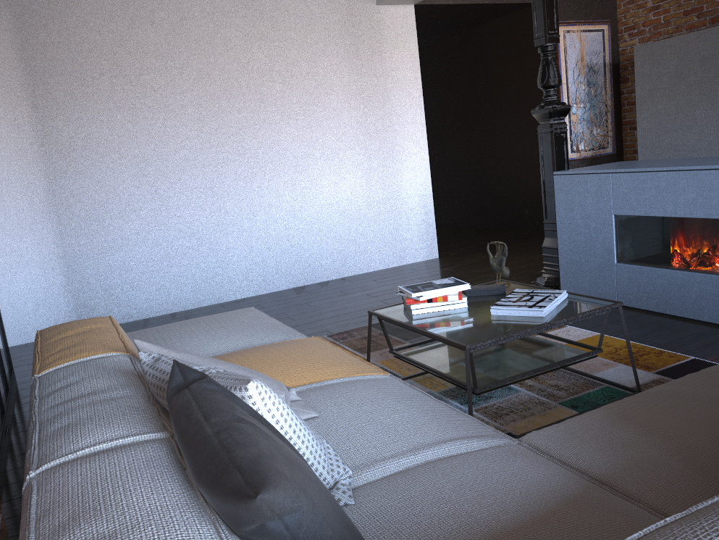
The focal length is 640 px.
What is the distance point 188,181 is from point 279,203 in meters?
0.80

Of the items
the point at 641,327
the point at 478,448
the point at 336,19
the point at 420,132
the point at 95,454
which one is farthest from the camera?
the point at 420,132

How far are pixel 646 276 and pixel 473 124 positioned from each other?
15.3 feet

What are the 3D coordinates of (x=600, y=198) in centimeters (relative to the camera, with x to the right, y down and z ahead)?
(147, -43, 393)

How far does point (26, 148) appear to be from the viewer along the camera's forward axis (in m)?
4.76

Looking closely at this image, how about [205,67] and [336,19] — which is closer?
[205,67]

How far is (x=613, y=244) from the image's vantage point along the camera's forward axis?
3.90 m

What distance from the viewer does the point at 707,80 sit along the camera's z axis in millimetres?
5604

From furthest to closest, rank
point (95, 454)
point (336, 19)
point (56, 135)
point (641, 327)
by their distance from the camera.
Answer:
point (336, 19)
point (56, 135)
point (641, 327)
point (95, 454)

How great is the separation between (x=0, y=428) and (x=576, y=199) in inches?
136

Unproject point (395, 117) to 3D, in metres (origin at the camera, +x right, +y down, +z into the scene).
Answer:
(0.34, -1.44, 6.07)

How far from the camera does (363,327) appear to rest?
416 centimetres

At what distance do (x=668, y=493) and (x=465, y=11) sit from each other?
20.5 ft

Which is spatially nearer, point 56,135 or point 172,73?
point 56,135

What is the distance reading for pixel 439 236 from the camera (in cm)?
792

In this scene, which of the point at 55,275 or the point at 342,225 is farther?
the point at 342,225

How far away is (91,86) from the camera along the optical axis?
4906 millimetres

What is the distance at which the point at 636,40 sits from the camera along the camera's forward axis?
6.98 m

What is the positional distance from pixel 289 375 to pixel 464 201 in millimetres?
6652

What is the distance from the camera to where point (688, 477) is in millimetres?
1304

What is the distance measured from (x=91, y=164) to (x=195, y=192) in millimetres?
815

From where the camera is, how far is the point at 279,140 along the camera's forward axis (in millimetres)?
5603

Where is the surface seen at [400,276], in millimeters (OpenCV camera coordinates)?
(368, 58, 5726)
